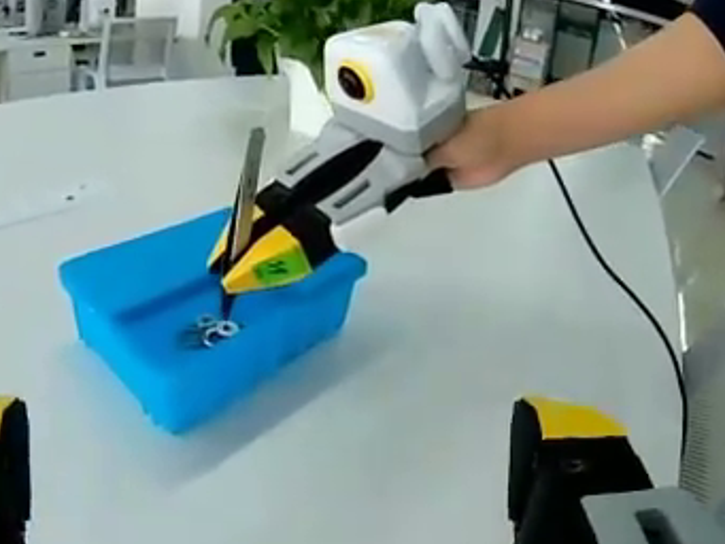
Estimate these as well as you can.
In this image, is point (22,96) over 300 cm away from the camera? no
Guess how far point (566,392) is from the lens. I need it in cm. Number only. 29.8
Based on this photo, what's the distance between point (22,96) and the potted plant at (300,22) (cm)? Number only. 221.8
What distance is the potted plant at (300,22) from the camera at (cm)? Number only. 59.1
